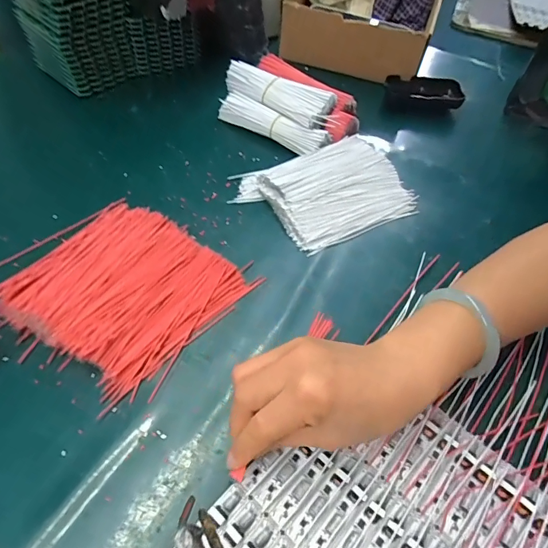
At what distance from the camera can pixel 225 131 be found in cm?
55.0

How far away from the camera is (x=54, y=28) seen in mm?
495

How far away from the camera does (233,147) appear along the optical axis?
52.7 cm

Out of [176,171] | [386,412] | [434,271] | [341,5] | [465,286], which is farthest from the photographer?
[341,5]

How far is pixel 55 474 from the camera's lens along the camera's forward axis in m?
0.287

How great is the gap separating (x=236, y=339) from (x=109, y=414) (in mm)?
115

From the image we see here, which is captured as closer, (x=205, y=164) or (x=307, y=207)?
(x=307, y=207)

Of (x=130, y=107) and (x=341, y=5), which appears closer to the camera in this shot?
(x=130, y=107)

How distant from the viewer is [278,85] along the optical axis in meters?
0.538

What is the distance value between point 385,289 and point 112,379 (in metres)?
0.259

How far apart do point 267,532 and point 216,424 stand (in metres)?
0.081

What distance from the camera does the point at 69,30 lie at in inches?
19.80

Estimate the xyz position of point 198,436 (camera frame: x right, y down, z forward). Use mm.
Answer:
(-56, 122, 310)

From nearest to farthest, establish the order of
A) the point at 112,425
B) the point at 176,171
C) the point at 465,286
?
the point at 112,425, the point at 465,286, the point at 176,171

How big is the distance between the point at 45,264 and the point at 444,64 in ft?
2.213

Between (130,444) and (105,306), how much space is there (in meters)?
0.114

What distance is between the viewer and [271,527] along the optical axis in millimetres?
278

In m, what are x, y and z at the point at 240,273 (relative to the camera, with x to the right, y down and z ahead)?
(-0.032, -0.001, 0.401)

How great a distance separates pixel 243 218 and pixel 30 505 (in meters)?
0.305

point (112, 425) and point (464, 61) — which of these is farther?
point (464, 61)

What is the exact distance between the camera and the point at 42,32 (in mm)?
518

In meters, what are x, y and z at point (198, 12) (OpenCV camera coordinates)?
(-0.106, -0.370, 0.583)

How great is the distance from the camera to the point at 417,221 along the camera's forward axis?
1.517 ft
